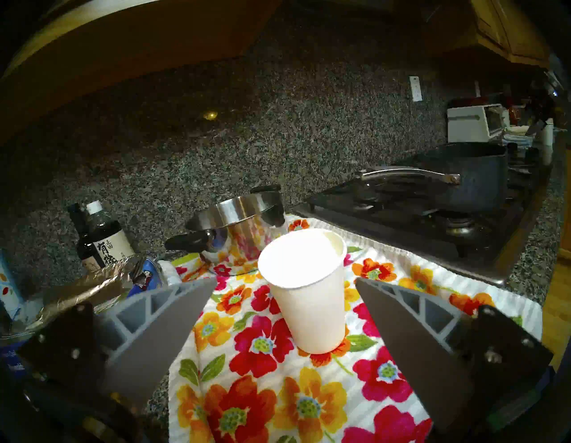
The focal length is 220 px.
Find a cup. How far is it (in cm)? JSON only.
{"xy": [300, 265], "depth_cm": 22.9}
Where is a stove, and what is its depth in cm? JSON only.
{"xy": [393, 211], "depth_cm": 43.5}
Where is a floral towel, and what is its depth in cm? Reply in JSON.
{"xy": [242, 383], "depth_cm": 19.6}
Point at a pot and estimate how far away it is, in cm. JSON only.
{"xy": [230, 232], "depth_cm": 33.5}
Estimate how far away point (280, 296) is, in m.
0.179
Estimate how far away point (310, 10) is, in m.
0.574
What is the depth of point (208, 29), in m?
0.372
